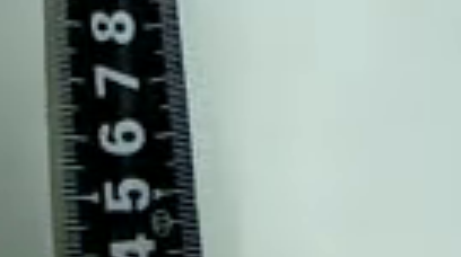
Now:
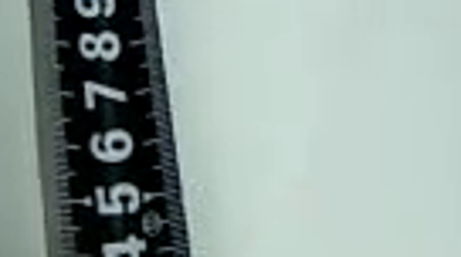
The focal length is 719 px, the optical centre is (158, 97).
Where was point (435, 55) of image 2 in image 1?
out of view
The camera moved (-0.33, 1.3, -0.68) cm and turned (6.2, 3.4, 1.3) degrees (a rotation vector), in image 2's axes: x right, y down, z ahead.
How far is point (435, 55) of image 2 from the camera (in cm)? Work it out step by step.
Match in image 1: out of view, so can't triangulate
Depth by eye ≈ 15.0 cm
